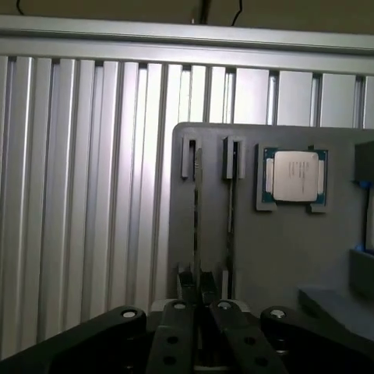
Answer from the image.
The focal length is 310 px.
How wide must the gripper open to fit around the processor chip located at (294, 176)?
5.2 cm.
